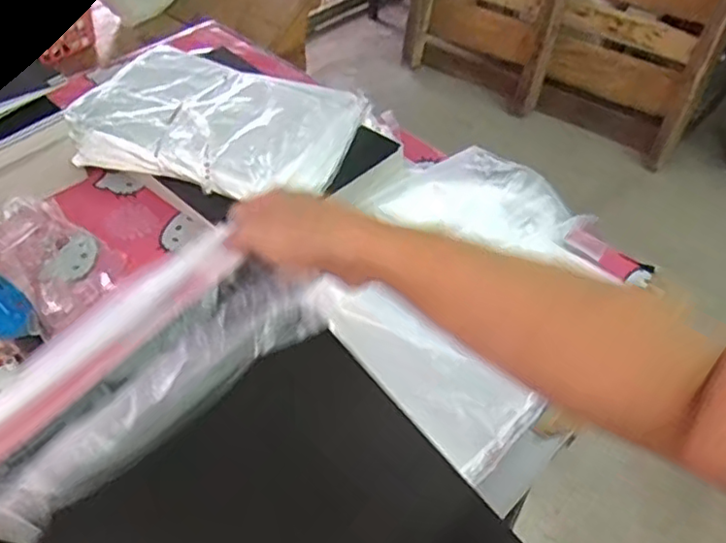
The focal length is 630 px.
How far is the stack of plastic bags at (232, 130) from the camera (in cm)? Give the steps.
Edges: (72, 103), (343, 159)
Actual span ≈ 35.9 cm
Span in pixels = √((343 - 72)² + (159 - 103)²) = 277 px
Depth = focal length × actual span / span in pixels = 630 × 35.9 / 277 = 81.6 cm
